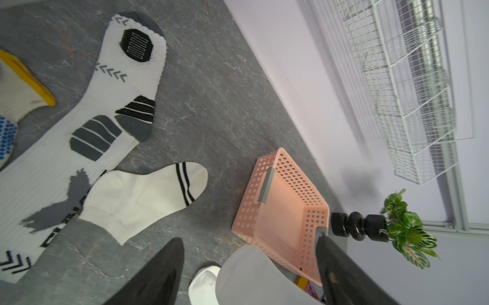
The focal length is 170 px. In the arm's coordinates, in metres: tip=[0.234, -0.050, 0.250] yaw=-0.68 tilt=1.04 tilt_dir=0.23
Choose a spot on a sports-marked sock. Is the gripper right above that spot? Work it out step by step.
Sports-marked sock: at (202, 285)
Spot straight below the gripper: (246, 247)
Gap right in the image: about 0.128 m, ignoring height (the point only appears left of the landing spot because of the viewpoint)
Gap up in the image: about -0.111 m
Image right, in the arm's axes = (cos(yaw), sin(yaw)) = (cos(-0.68), sin(-0.68)) = (0.778, -0.629)
Image up, in the arm's axes = (-sin(yaw), cos(yaw)) = (0.629, 0.778)
Move = gap right * image right + gap up * image up = 0.128 * (0.778, -0.629) + (-0.111) * (0.629, 0.778) = (0.030, -0.167) m
Target = tip + move = (0.234, -0.050) + (0.030, -0.167) = (0.264, -0.217) m
Distance to move = sqrt(0.030^2 + (-0.167)^2) = 0.170 m
Lined up (within 0.02 m)? 0.170 >= 0.02, so no
